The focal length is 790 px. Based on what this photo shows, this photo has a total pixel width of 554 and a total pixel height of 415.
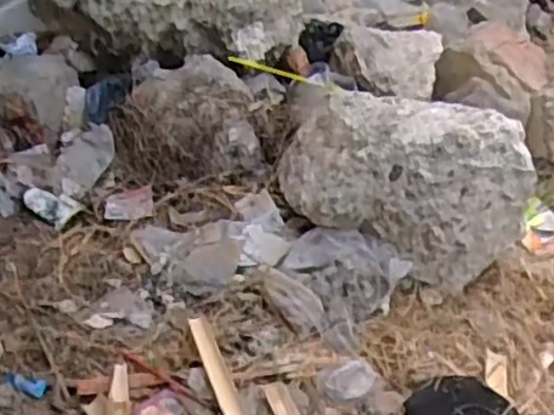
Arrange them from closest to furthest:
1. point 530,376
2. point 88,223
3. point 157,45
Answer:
1. point 530,376
2. point 88,223
3. point 157,45

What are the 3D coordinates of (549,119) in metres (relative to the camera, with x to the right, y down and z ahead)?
(0.433, -0.140, 1.267)

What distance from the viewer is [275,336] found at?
102.4 centimetres

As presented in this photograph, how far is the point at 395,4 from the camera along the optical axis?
65.04 inches

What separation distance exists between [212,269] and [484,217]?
0.38 m

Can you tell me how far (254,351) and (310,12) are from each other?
818mm

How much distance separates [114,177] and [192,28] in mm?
290

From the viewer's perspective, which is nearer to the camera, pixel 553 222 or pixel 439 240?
pixel 439 240

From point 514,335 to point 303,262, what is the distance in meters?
0.30

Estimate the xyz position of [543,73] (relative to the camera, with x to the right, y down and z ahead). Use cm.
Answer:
(44.0, -22.2, 131.6)

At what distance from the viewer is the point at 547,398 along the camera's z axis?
3.288 ft

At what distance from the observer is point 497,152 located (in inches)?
40.39

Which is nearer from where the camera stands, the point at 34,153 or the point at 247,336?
the point at 247,336

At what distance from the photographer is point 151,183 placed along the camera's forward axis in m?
1.22

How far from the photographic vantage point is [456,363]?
101.2 cm

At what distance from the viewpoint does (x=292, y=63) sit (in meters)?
1.39

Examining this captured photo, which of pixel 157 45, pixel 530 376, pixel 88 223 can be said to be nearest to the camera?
pixel 530 376

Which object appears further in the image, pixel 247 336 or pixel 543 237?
pixel 543 237

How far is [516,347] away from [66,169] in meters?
0.72

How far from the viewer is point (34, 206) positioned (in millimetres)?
1176

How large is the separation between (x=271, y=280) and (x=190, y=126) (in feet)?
0.95

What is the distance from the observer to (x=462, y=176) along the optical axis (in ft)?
3.35

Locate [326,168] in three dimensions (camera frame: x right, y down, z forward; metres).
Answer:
(0.069, -0.056, 1.114)
